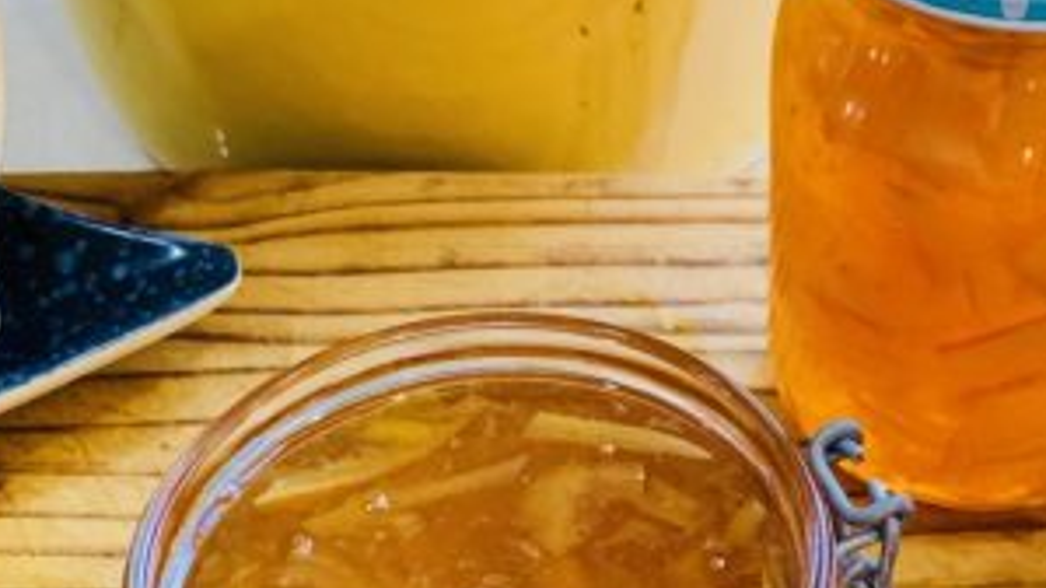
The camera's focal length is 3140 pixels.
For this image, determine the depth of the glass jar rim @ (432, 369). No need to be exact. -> 45cm
